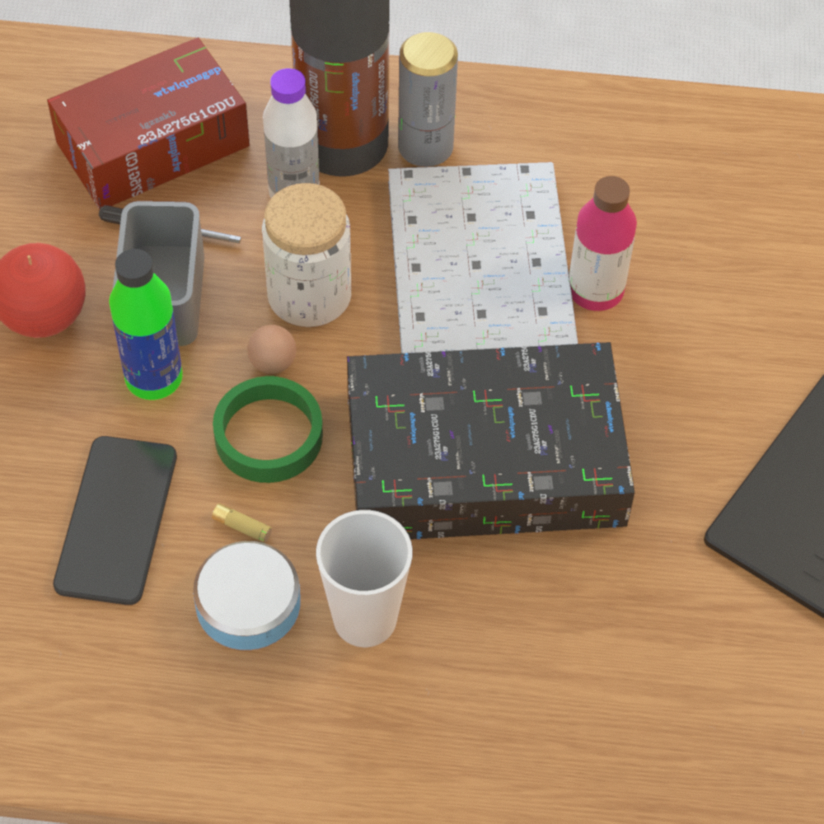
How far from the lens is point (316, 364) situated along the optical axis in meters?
1.67

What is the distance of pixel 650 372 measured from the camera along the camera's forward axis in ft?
5.49

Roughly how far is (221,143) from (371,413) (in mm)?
356

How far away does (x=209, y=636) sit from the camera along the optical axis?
152.7cm

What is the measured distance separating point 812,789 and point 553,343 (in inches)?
17.57

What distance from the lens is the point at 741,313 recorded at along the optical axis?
170.9 centimetres

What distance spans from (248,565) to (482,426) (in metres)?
0.23

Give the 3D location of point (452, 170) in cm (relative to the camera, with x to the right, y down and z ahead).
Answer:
(3.8, -22.6, 176.9)

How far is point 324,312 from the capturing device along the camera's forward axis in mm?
1674

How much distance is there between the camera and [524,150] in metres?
1.81

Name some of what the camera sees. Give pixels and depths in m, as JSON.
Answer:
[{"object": "bottle", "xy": [290, 133], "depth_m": 1.676}, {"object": "can", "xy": [427, 99], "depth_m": 1.710}]

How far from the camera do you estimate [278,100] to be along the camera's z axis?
1654 millimetres

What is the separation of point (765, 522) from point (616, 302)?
256mm

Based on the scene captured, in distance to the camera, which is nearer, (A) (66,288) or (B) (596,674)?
(B) (596,674)

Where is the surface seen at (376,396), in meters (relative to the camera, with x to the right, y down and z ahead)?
(-0.030, -0.013, 1.584)

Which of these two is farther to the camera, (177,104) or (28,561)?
(177,104)

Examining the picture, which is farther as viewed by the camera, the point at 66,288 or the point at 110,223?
the point at 110,223

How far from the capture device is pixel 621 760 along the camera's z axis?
147.5 centimetres
